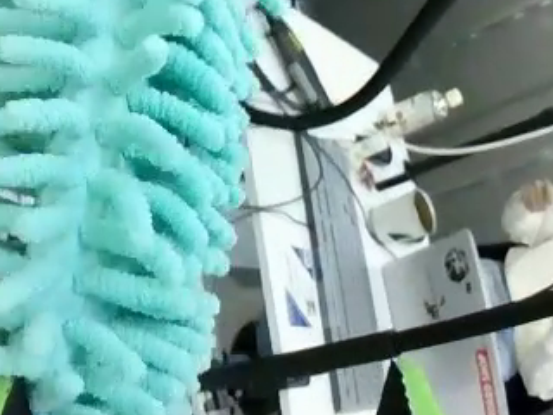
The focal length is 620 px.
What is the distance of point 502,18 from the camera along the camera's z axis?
2622mm

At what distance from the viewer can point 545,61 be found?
254.6 cm

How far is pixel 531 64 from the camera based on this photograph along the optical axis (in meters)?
2.577

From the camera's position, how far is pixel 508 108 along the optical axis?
2636 mm

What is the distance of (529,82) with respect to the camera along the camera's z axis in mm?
2582
